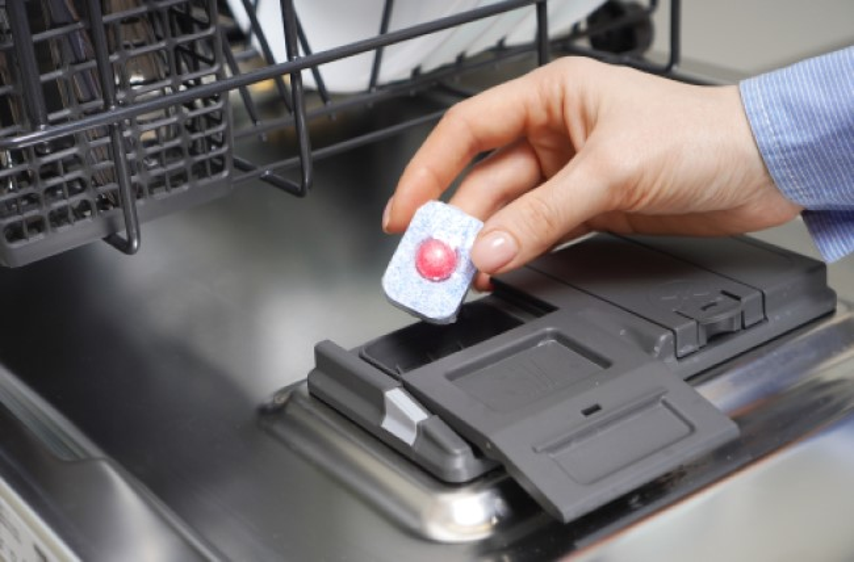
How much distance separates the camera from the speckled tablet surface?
52.9 cm.
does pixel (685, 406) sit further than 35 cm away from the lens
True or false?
True.
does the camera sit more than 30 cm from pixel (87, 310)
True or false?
True.
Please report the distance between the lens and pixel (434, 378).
50.1 cm.
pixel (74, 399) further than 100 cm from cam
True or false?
False.
